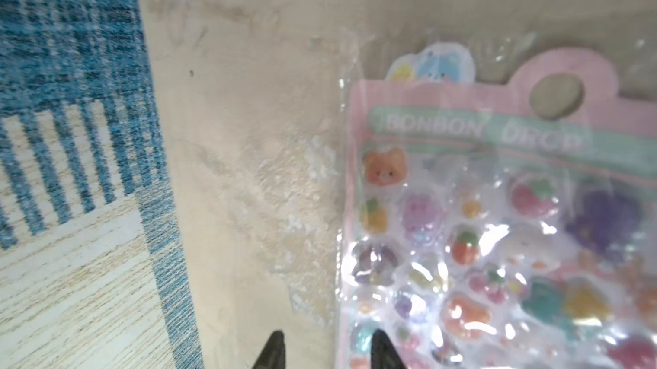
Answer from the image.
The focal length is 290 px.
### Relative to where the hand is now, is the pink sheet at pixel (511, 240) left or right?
right

